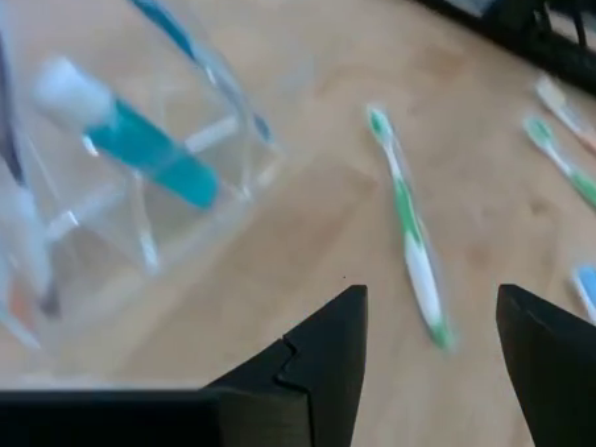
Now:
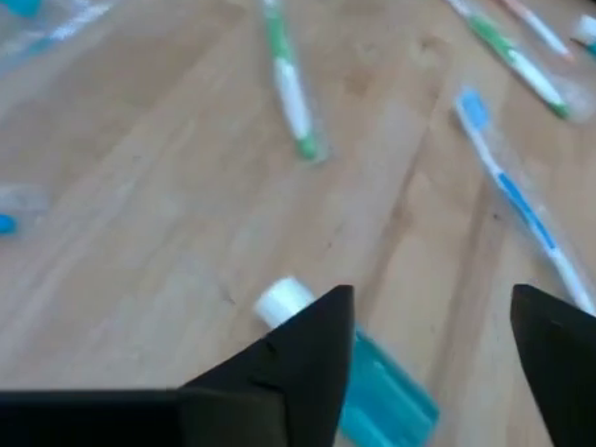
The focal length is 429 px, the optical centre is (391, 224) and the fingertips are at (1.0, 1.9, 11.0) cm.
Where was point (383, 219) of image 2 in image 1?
[513, 414]
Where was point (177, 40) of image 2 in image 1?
[317, 217]
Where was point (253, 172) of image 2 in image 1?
[393, 362]
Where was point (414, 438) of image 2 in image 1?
out of view
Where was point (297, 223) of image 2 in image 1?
[435, 420]
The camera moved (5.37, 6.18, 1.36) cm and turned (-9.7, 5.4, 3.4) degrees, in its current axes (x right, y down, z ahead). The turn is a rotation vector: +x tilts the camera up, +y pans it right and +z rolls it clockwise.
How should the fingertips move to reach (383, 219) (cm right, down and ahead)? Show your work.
Match in image 1: (513, 414)
Lens distortion: small
Corrected for the turn = (513, 414) rotated by (9.7, -5.4, -3.4) degrees = (473, 324)
Shift in y = 324 − 219 = 105 px
Pixels from centre = 324 − 224 = 100 px
Depth = (focal length × move down − pixels from centre × move ahead) ÷ shift = (429 × 6.18 − 100 × 1.36) ÷ 105 = (2651.22 − 136) ÷ 105 = 2515.22 ÷ 105 = 24.0 cm
Right of the camera = (x − centre x) × depth ÷ focal length = (383 − 391) × 24.0 ÷ 429 = -0.4 cm
Down from the camera = (y − centre y) × depth ÷ focal length = (219 − 224) × 24.0 ÷ 429 = -0.3 cm
From the fingertips = (right, down, depth) − fingertips = (-0.4, -0.3, 24.0) − (1.0, 1.9, 11.0) = (-1.4, -2.2, 13.0) cm
Between the fingers? no
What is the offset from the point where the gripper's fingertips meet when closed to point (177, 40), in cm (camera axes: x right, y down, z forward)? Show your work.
Match in image 1: (317, 217)
Lens distortion: small
Corrected for the turn = (317, 217) rotated by (9.7, -5.4, -3.4) degrees = (270, 148)
Shift in y = 148 − 40 = 108 px
Pixels from centre = 148 − 224 = -76 px
Depth = (focal length × move down − pixels from centre × move ahead) ÷ shift = (429 × 6.18 − (-76) × 1.36) ÷ 108 = (2651.22 − (-103.36)) ÷ 108 = 2754.58 ÷ 108 = 25.5 cm
Right of the camera ≈ -12.9 cm
Down from the camera ≈ -11.1 cm
From the fingertips = (right, down, depth) − fingertips = (-12.9, -11.1, 25.5) − (1.0, 1.9, 11.0) = (-13.9, -13.0, 14.5) cm
Between the fingers? no
